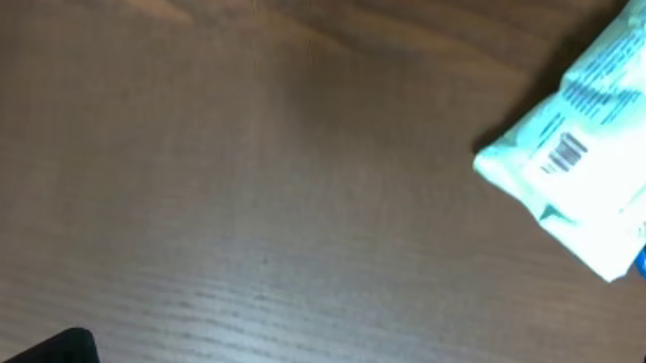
Next, the distance between point (250,118) and point (618,277). (in metres) Tell me briefly.
Answer:
From point (250,118) to point (618,277) it is 0.189 metres.
How long would a straight line from point (243,353) to point (588,223) be in metres? Tell me briefly.
Answer:
The Euclidean distance from point (243,353) to point (588,223) measures 0.165 metres.
If I'm looking through this camera, how far away is point (488,337) in metres? Tell me briefly.
Answer:
Judging by eye, point (488,337) is 0.263 metres from the camera.
Checking: how far is point (580,144) from point (488,337) in metres? Use a full sentence.
Answer:
Taking depth into account, point (580,144) and point (488,337) are 0.099 metres apart.
Need depth of point (580,144) from the camera. (in metres) Tell me briefly.
Answer:
The distance between the lens and point (580,144) is 0.230 metres.
Please tell me the depth of point (243,353) as seen from the camera. (in metres) Use a full sentence.
Answer:
The distance between the camera and point (243,353) comes out to 0.267 metres.
